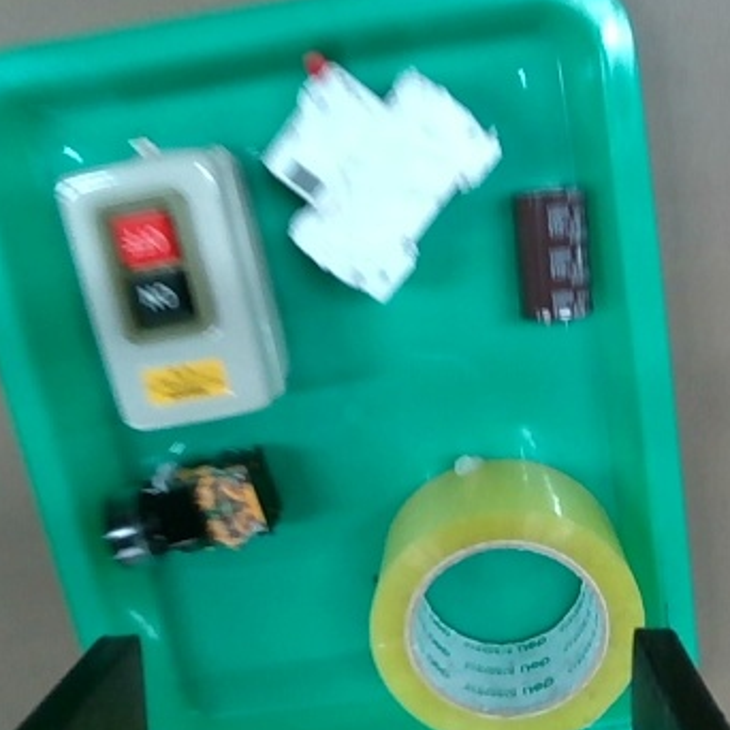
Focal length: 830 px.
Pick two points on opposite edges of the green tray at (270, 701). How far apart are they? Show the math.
True span ≈ 26.2 cm
Opposite edges: (19, 440), (667, 337)
Apparent span = sqrt((667 - 19)^2 + (440 - 337)^2) = 656 px
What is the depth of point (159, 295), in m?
0.29
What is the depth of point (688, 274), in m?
0.35
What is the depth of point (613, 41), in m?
0.30
